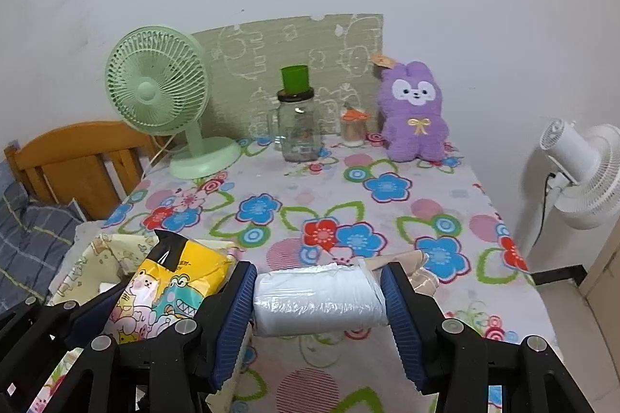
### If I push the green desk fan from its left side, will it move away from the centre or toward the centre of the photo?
Toward the centre.

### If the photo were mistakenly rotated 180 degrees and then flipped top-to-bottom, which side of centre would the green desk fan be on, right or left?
Right.

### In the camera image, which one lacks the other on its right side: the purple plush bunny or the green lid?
The purple plush bunny.

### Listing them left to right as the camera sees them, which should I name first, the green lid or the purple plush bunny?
The green lid.

